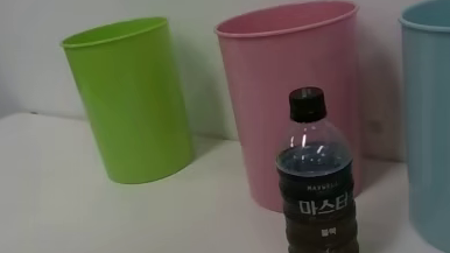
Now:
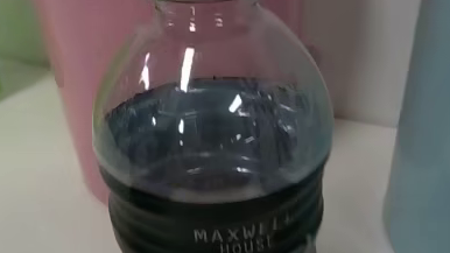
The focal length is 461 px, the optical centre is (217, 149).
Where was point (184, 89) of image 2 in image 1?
[303, 146]
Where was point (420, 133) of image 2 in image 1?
[410, 162]
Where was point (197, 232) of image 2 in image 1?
[308, 187]
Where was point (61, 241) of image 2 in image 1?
[245, 222]
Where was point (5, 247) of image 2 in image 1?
[219, 225]
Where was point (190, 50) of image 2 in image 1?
[304, 135]
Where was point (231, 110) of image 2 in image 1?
[317, 152]
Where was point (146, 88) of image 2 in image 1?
[291, 146]
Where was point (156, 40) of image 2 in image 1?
[295, 133]
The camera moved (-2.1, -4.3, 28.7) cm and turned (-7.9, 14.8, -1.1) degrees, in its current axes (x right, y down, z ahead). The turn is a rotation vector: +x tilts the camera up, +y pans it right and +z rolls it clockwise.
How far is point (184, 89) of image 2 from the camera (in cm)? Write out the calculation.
In image 1: (303, 146)
Lens distortion: small
With the camera's turn undone = (303, 146) rotated by (7.9, -14.8, 1.1) degrees = (184, 83)
Shift in y = 83 - 89 = -6 px, too small to triangulate
Depth ≈ 10.9 cm
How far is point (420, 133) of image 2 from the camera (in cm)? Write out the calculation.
In image 1: (410, 162)
Lens distortion: small
With the camera's turn undone = (410, 162) rotated by (7.9, -14.8, 1.1) degrees = (282, 102)
Shift in x = 282 - 420 = -138 px
Pixels from centre = 282 - 217 = 65 px
Depth = (focal length × move right - pixels from centre × move ahead) / shift = (461 × (-2.1) - 65 × 28.7) / (-138) = (-968.1 - 1865.5) / (-138) = -2833.6 / (-138) = 20.5 cm
